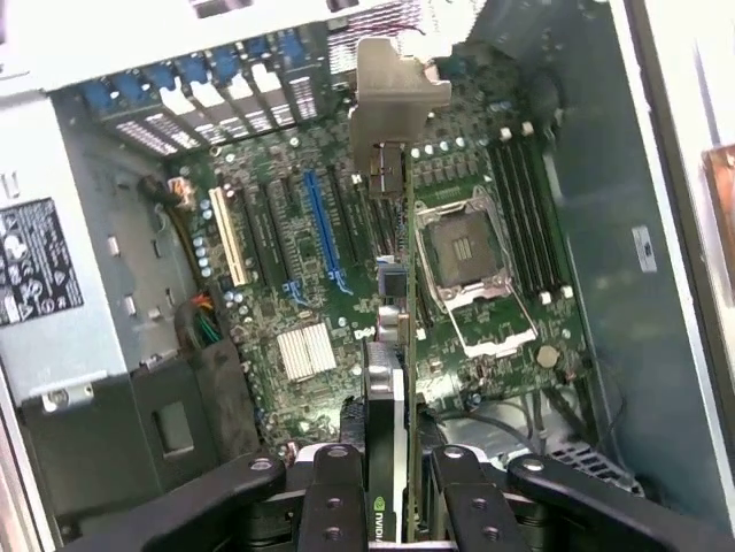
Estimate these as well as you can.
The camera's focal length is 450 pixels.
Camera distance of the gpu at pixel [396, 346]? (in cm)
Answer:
Around 15.2 cm.
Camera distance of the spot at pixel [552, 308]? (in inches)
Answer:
16.2 in or so.
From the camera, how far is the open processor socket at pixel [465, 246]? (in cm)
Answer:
40.6 cm.
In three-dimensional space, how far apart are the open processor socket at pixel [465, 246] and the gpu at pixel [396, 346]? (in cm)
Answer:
They're about 27.1 cm apart.
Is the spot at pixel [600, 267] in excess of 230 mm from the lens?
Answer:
yes
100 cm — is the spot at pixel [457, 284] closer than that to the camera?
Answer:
yes
